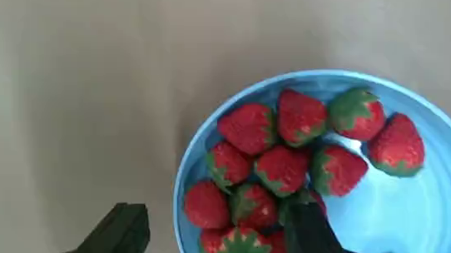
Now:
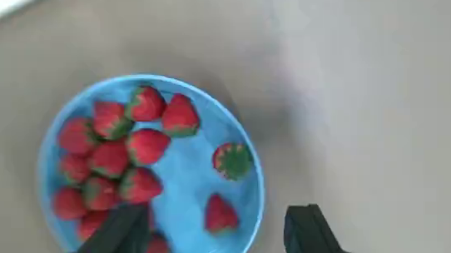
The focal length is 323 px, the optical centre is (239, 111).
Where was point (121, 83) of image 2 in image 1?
[335, 78]
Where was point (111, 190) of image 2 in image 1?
[268, 212]
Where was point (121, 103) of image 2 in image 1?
[322, 103]
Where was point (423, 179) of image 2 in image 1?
out of view
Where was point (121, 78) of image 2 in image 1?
[341, 72]
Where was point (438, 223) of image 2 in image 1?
out of view
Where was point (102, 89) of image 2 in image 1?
[305, 77]
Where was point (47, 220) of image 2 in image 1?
[155, 206]
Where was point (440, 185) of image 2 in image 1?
out of view
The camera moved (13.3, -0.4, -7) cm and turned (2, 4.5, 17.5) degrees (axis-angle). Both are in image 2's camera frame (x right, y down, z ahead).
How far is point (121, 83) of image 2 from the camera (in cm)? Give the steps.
In image 1: (335, 78)
Lens distortion: small
Corrected for the turn = (335, 78) rotated by (-2, -4.5, -17.5) degrees = (296, 67)
Shift in x = 296 - 121 = 175 px
Pixels from centre = 296 - 239 = 57 px
Depth = (focal length · move right - pixels from centre · move ahead) / shift = (323 · 13.3 - 57 · (-7)) / 175 = (4295.9 - (-399)) / 175 = 4694.9 / 175 = 26.8 cm
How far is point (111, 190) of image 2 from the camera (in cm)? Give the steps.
In image 1: (268, 212)
Lens distortion: small
Corrected for the turn = (268, 212) rotated by (-2, -4.5, -17.5) degrees = (274, 214)
Shift in x = 274 - 111 = 163 px
Pixels from centre = 274 - 239 = 35 px
Depth = (focal length · move right - pixels from centre · move ahead) / shift = (323 · 13.3 - 35 · (-7)) / 163 = (4295.9 - (-245)) / 163 = 4540.9 / 163 = 27.9 cm
